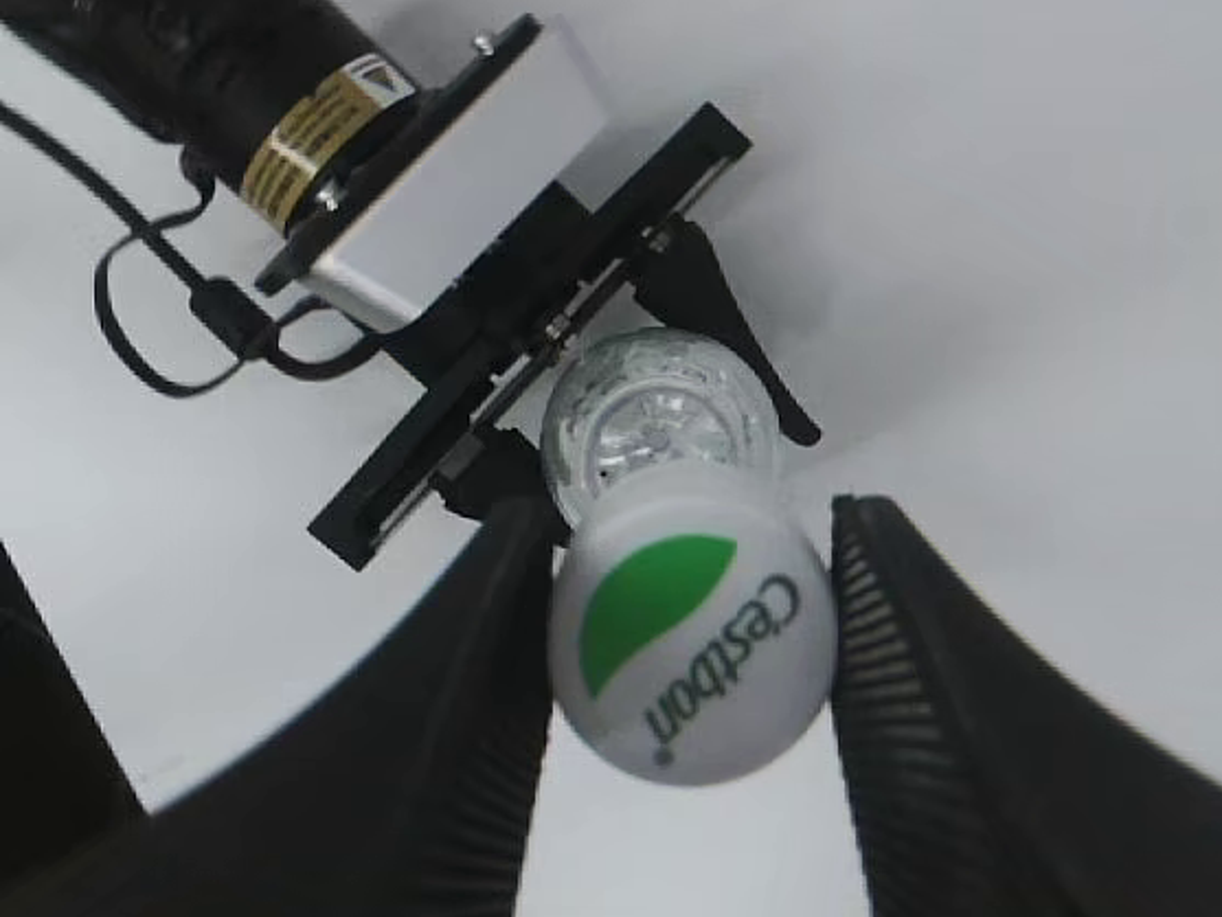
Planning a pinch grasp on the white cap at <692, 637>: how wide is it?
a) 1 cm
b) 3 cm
b) 3 cm
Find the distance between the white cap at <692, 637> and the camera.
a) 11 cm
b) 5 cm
a) 11 cm
